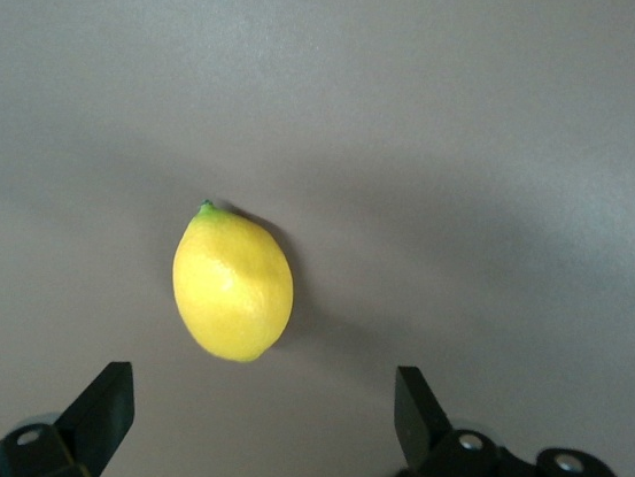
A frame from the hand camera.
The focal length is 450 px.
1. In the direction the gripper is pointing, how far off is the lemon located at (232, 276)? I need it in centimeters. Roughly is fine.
7 cm.
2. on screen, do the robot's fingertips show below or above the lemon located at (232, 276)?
Below.
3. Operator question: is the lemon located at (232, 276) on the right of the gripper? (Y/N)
N.
